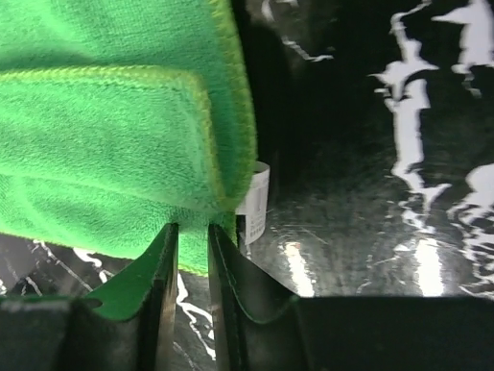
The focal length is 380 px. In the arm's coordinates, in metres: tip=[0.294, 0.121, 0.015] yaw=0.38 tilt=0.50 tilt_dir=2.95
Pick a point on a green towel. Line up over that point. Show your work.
Green towel: at (68, 101)
Going straight down, the gripper lands at: (192, 233)
Error right in the picture ≈ -0.041 m
Error up in the picture ≈ 0.052 m
Picture right, in the arm's axes = (cos(yaw), sin(yaw)) = (cos(0.38), sin(0.38)) = (0.929, 0.371)
Picture up, in the arm's axes = (-sin(yaw), cos(yaw)) = (-0.371, 0.929)
Move = error right × picture right + error up × picture up = -0.041 × (0.929, 0.371) + 0.052 × (-0.371, 0.929) = (-0.057, 0.033) m
Target = tip + move = (0.294, 0.121) + (-0.057, 0.033) = (0.237, 0.154) m
Distance to move = √((-0.057)² + 0.033²) = 0.066 m
Lined up before moving (within 0.02 m)? 0.066 ≥ 0.02, so no
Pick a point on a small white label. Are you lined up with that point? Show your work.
Small white label: at (253, 209)
Going straight down, the gripper lands at: (192, 233)
Error right in the picture ≈ 0.024 m
Error up in the picture ≈ 0.019 m
Picture right, in the arm's axes = (cos(yaw), sin(yaw)) = (cos(0.38), sin(0.38)) = (0.929, 0.371)
Picture up, in the arm's axes = (-sin(yaw), cos(yaw)) = (-0.371, 0.929)
Move = error right × picture right + error up × picture up = 0.024 × (0.929, 0.371) + 0.019 × (-0.371, 0.929) = (0.015, 0.027) m
Target = tip + move = (0.294, 0.121) + (0.015, 0.027) = (0.309, 0.148) m
Distance to move = √(0.015² + 0.027²) = 0.031 m
Lined up (within 0.02 m)? 0.031 ≥ 0.02, so no
